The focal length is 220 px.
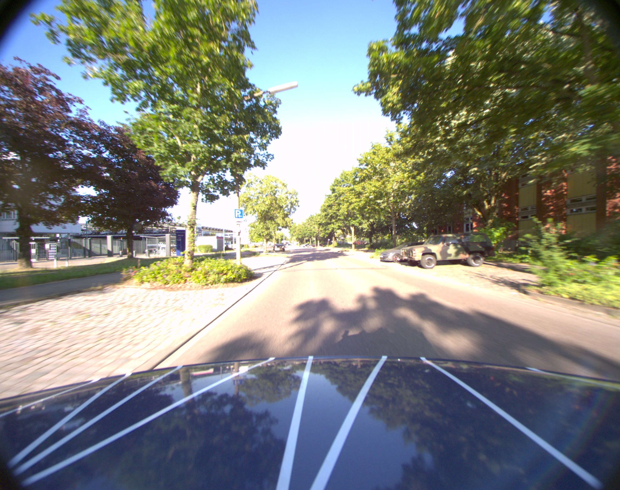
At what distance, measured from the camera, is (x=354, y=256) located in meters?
25.4

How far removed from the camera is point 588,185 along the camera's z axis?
1781 cm

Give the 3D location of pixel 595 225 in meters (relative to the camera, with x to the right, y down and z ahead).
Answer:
(22.37, -1.69, 17.13)

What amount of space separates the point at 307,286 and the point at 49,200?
50.0 ft

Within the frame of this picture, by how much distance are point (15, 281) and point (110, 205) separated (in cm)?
1140

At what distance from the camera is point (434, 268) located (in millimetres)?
12126

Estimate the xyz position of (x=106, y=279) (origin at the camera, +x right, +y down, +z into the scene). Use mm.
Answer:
(-8964, 1388, 9544)

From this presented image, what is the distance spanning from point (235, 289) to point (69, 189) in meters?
15.0

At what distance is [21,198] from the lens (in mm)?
11321

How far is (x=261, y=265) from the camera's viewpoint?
16.4 m

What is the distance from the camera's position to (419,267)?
13848 mm

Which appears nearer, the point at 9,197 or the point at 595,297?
the point at 595,297

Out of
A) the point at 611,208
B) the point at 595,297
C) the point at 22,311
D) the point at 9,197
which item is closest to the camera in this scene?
the point at 595,297

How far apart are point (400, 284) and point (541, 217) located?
73.8 feet

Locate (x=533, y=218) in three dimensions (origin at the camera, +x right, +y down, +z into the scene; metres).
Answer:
(25.19, -3.32, 24.67)

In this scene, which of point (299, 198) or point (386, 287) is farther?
point (299, 198)

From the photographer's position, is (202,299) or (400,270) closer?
(202,299)

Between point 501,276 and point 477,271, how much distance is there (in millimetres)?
1618

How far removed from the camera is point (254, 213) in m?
25.4

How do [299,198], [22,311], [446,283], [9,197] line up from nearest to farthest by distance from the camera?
[22,311]
[446,283]
[9,197]
[299,198]

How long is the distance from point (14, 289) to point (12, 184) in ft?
32.7

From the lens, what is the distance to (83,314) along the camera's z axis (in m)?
5.26

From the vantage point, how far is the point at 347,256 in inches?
998
